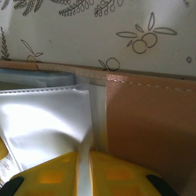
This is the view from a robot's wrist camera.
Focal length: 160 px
Aligning the claw with the tan cover @ (155, 118) in the gripper's frame takes 26 mm right and 39 mm up.
From the viewpoint of this photo, the tan cover @ (155, 118) is 61 mm away.
